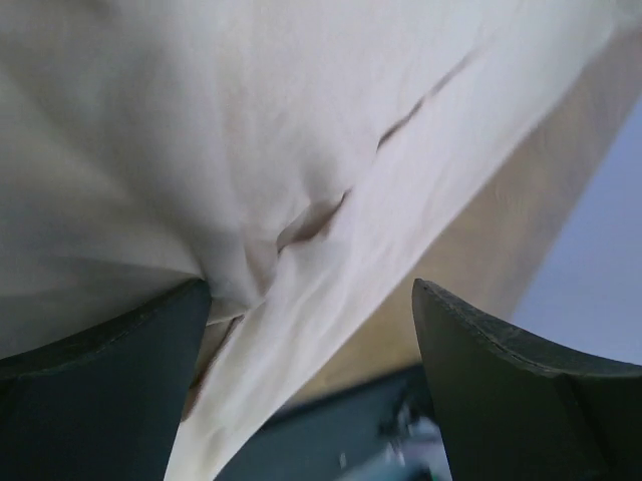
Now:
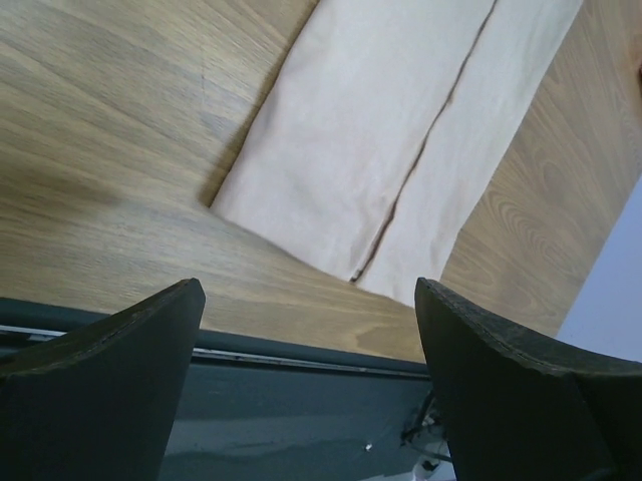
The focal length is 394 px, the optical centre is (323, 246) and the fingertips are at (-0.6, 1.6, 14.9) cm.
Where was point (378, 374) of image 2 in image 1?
[350, 393]
